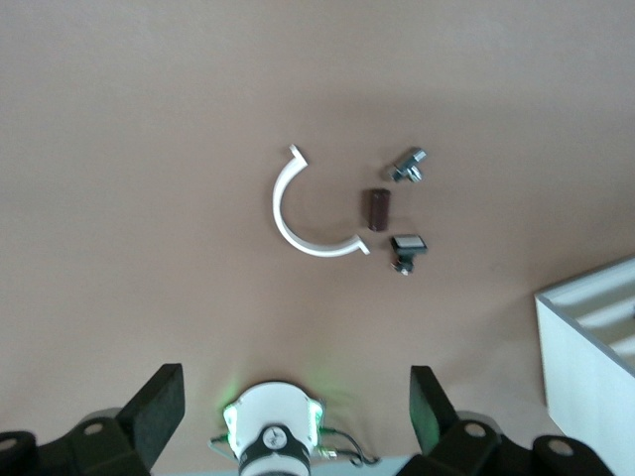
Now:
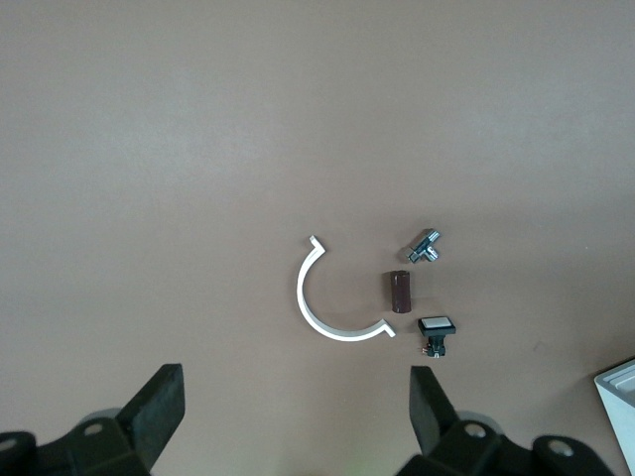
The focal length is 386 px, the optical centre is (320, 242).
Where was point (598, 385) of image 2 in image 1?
[538, 300]
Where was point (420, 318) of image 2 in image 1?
[393, 236]
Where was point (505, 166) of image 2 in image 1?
[503, 85]
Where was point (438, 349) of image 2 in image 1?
[405, 265]
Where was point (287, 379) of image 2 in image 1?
[257, 289]
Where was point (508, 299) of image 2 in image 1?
[478, 223]
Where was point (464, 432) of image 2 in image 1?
on the gripper
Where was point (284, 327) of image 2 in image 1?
[257, 239]
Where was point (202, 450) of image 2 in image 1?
[171, 351]
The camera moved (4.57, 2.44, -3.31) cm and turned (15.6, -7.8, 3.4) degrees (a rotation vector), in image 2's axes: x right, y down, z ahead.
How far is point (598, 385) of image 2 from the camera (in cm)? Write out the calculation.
In image 1: (538, 300)
Lens distortion: small
With the camera's turn undone = (538, 300) rotated by (-15.6, 7.8, -3.4) degrees = (644, 409)
Shift in x = 644 − 598 = 46 px
Pixels from centre = 644 − 320 = 324 px
Depth = (focal length × move right − pixels from centre × move ahead) ÷ shift = (386 × 4.57 − 324 × (-3.31)) ÷ 46 = (1764.02 − (-1072.44)) ÷ 46 = 2836.46 ÷ 46 = 61.7 cm
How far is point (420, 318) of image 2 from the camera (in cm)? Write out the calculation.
In image 1: (393, 236)
Lens distortion: small
With the camera's turn undone = (393, 236) rotated by (-15.6, 7.8, -3.4) degrees = (456, 339)
Shift in x = 456 − 420 = 36 px
Pixels from centre = 456 − 320 = 136 px
Depth = (focal length × move right − pixels from centre × move ahead) ÷ shift = (386 × 4.57 − 136 × (-3.31)) ÷ 36 = (1764.02 − (-450.16)) ÷ 36 = 2214.18 ÷ 36 = 61.5 cm
